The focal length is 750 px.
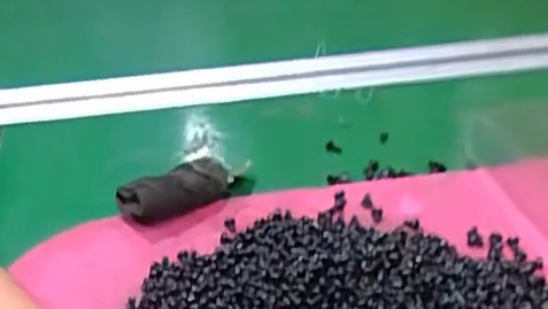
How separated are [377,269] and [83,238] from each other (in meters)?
0.128

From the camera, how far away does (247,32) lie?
1.997ft

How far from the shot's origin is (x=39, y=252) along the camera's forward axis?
0.316 metres

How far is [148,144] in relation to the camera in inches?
15.31

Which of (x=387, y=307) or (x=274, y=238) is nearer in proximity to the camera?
(x=387, y=307)

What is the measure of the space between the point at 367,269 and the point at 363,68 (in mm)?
194

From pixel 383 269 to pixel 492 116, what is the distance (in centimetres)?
14.2

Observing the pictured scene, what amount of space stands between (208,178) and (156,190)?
0.024m

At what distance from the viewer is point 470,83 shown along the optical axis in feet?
1.420

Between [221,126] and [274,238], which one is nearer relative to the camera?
[274,238]

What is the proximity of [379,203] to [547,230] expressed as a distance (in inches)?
2.59

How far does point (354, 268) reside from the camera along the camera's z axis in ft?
0.925

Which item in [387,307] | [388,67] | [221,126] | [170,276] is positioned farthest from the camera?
[388,67]

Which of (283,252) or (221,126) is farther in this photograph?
(221,126)

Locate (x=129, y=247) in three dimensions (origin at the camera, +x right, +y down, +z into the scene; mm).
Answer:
(-61, 40, 314)

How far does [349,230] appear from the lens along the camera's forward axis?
1.019 feet

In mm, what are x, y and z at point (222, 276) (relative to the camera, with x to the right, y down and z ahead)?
(-20, 47, 292)

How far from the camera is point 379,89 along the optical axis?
1.397ft

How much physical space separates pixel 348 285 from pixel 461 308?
3.9cm

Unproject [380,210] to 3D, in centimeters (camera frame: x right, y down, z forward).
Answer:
(4.5, 2.4, 32.7)

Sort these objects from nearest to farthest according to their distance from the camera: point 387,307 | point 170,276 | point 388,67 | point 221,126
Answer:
point 387,307 < point 170,276 < point 221,126 < point 388,67

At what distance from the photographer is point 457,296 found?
278 millimetres

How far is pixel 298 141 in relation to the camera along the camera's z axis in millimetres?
388
